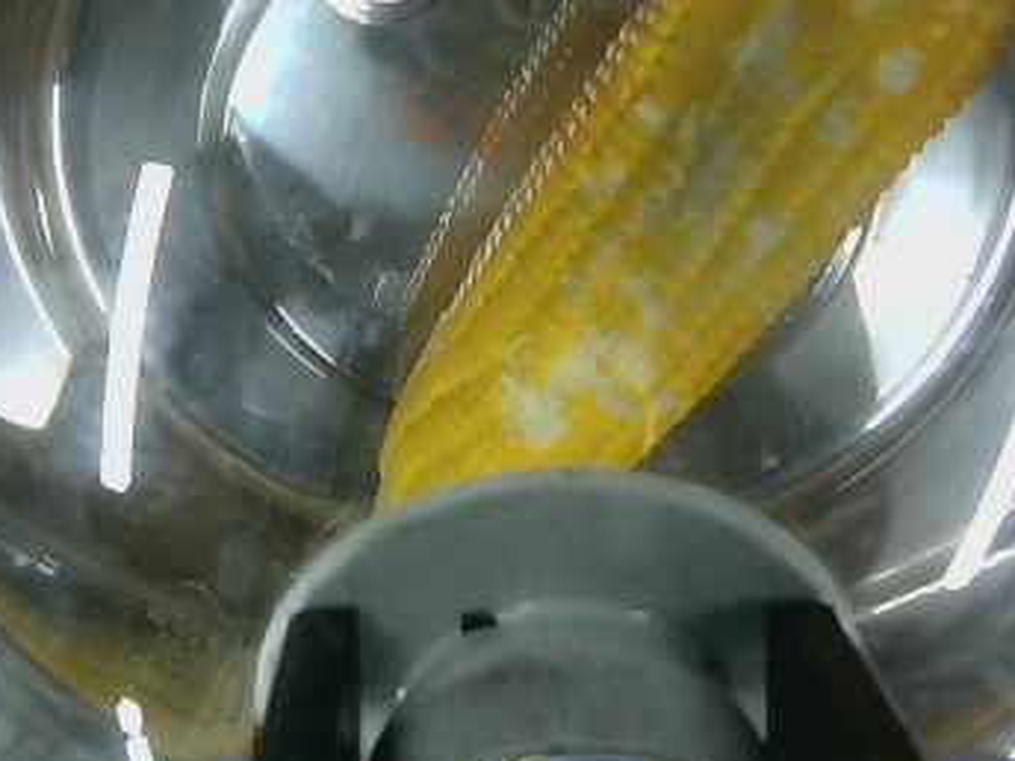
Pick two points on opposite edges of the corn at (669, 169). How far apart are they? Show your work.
Actual span ~ 4.8 cm
Edge pixels: (574, 105), (816, 269)
Span in pixels = sqrt((816 - 574)**2 + (269 - 105)**2) = 292 px
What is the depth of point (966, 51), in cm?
20.3
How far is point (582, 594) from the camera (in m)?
0.15
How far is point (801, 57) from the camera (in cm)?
20.5
